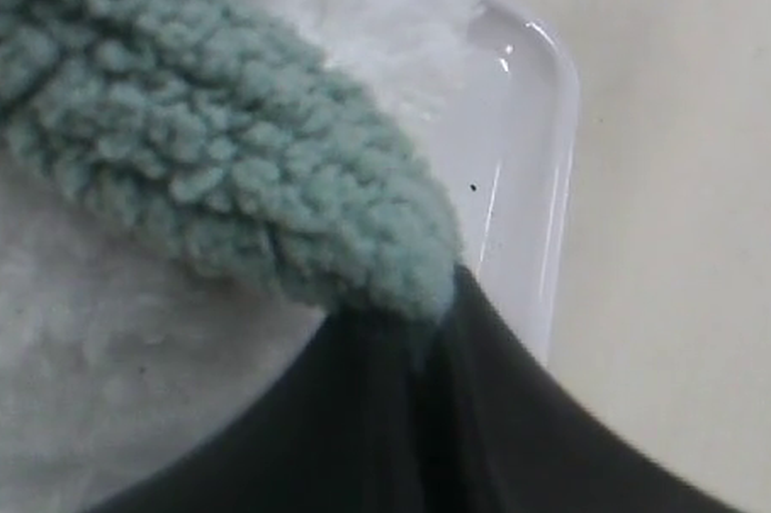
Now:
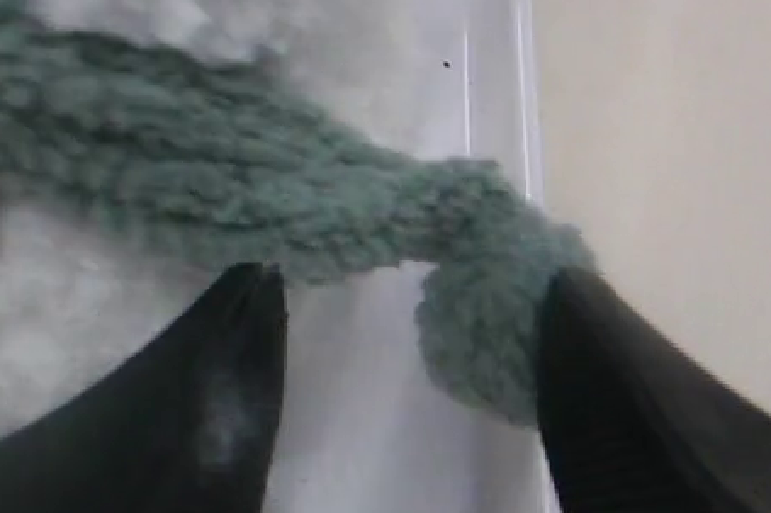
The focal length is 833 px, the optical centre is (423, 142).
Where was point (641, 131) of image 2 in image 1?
[655, 316]
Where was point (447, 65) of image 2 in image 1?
[473, 188]
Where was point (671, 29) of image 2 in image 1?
[701, 222]
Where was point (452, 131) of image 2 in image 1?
[467, 258]
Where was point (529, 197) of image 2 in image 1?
[530, 352]
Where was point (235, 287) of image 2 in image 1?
on the gripper
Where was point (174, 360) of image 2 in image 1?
on the gripper
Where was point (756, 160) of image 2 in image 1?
[763, 382]
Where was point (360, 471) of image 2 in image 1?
out of view
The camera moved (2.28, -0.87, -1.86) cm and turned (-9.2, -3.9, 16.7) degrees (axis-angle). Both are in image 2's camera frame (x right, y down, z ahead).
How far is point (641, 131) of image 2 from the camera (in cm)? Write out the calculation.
Match in image 1: (655, 316)
Lens distortion: small
Corrected for the turn = (655, 316) rotated by (9.2, 3.9, -16.7) degrees = (735, 102)
Parallax in x = 735 − 641 = 94 px
Pixels from centre = 735 − 423 = 312 px
Depth = (focal length × move right − pixels from centre × move ahead) / parallax = (833 × 2.28 − 312 × (-1.86)) / 94 = (1899.24 − (-580.32)) / 94 = 2479.56 / 94 = 26.4 cm
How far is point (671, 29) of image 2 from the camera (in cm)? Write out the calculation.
Match in image 1: (701, 222)
Lens distortion: small
Corrected for the turn = (701, 222) rotated by (9.2, 3.9, -16.7) degrees = (759, -4)
Parallax in x = 759 − 671 = 88 px
Pixels from centre = 759 − 423 = 336 px
Depth = (focal length × move right − pixels from centre × move ahead) / parallax = (833 × 2.28 − 336 × (-1.86)) / 88 = (1899.24 − (-624.96)) / 88 = 2524.2 / 88 = 28.7 cm
